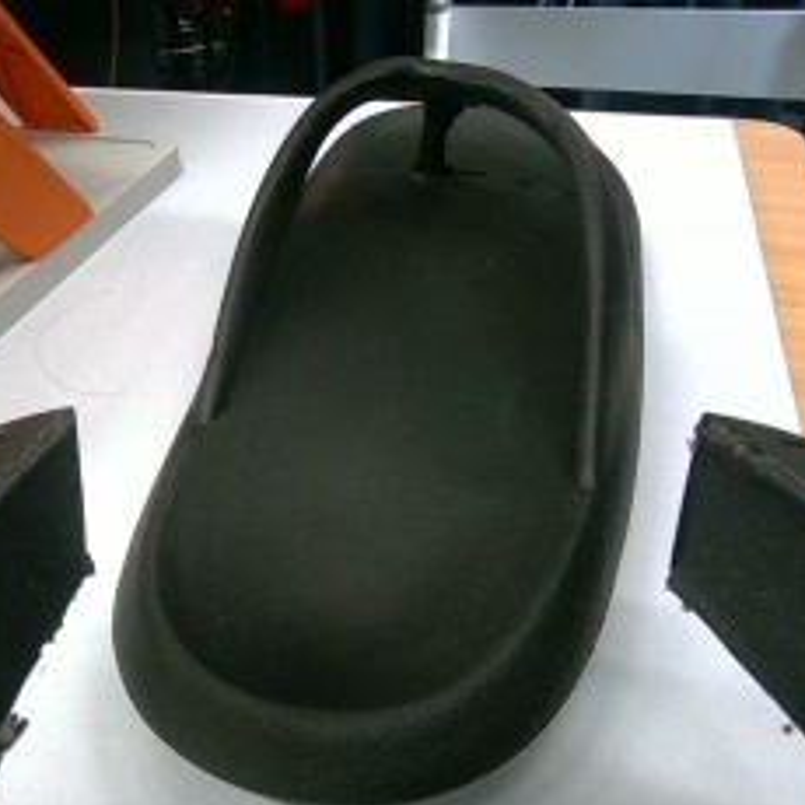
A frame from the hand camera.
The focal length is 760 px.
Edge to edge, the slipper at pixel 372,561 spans 9.2 cm.
